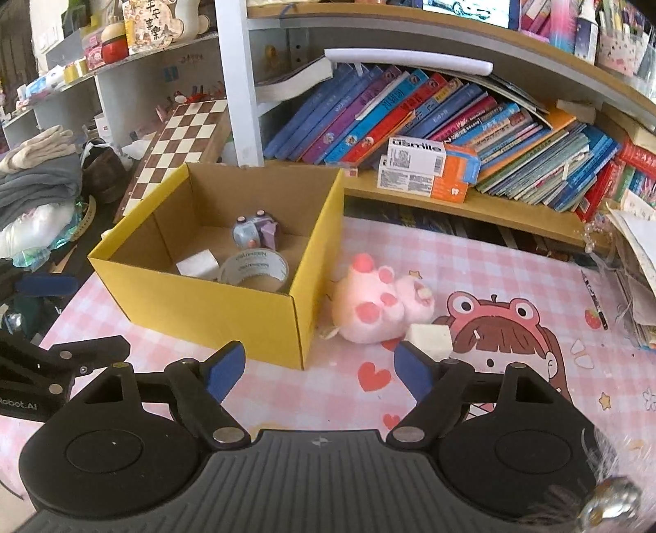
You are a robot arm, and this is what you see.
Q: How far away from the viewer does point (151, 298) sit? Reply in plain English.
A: Somewhere near 278 millimeters.
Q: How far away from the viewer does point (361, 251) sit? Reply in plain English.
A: Somewhere near 432 millimeters.
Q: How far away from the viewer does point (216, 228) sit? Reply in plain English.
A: Somewhere near 475 millimeters.
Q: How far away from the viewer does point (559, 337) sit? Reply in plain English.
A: Somewhere near 308 millimeters.
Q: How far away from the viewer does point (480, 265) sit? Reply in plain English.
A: Somewhere near 406 millimeters.
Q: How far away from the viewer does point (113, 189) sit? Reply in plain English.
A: Somewhere near 456 millimeters.
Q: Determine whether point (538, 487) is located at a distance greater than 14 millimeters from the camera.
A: Yes.
